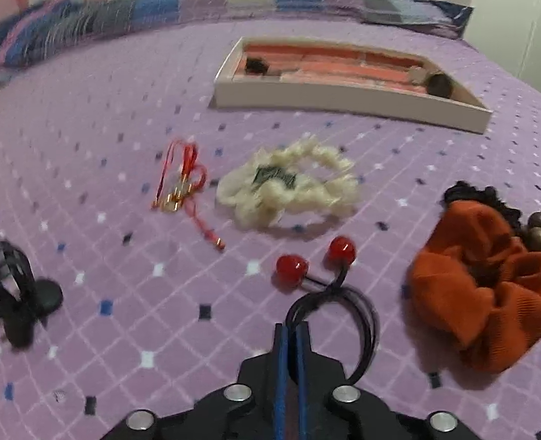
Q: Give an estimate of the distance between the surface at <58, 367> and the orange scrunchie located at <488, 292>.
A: Looks like 20.7 centimetres.
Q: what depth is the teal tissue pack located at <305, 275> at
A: I can't answer that: there isn't a teal tissue pack in the photo.
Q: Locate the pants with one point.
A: I can't spot any pants.
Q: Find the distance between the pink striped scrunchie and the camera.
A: I don't see the pink striped scrunchie anywhere in the frame.
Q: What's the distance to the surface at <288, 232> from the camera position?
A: 18.5 centimetres.
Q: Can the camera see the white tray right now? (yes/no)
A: yes
